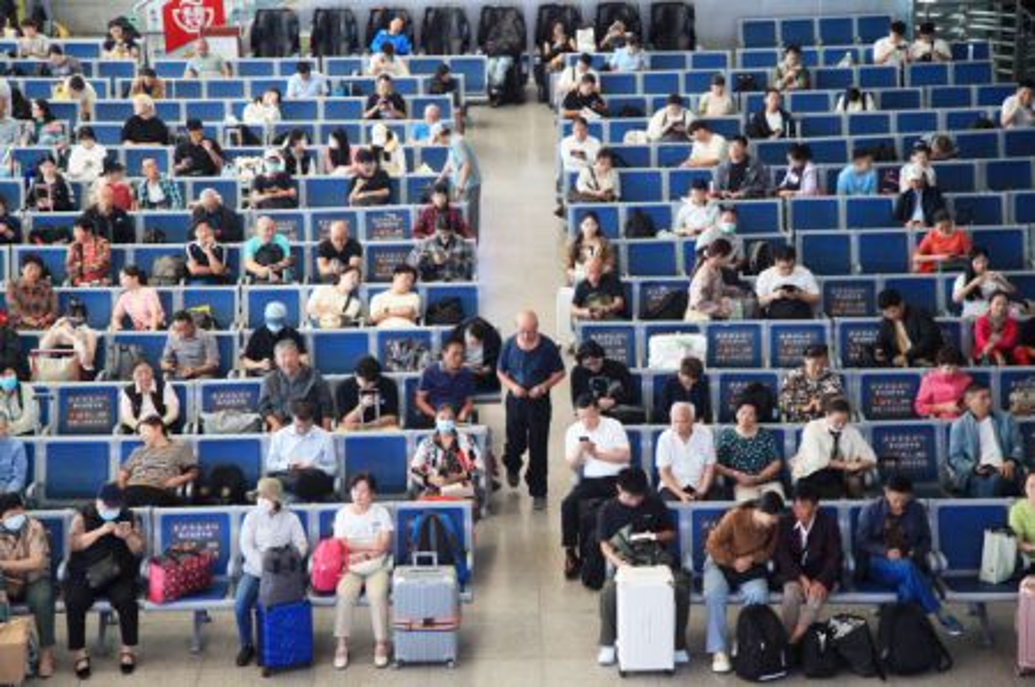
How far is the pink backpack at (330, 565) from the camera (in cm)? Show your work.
Endpoints: (331, 536), (322, 595)
Actual span ~ 35.5 cm
Span in pixels = sqrt((331 - 322)**2 + (595 - 536)**2) = 60 px
Focal length ~ 2160 px
Depth = focal length * actual span / span in pixels = 2160 * 35.5 / 60 = 1278.0 cm
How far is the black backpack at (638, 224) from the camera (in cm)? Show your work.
Endpoints: (624, 229), (657, 229)
Actual span ~ 28.9 cm
Span in pixels = 657 - 624 = 33 px
Depth = focal length * actual span / span in pixels = 2160 * 28.9 / 33 = 1891.6 cm
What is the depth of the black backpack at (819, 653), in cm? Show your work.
Endpoints: (819, 622), (819, 678)
Actual span ~ 32.8 cm
Span in pixels = 678 - 622 = 56 px
Depth = focal length * actual span / span in pixels = 2160 * 32.8 / 56 = 1265.1 cm
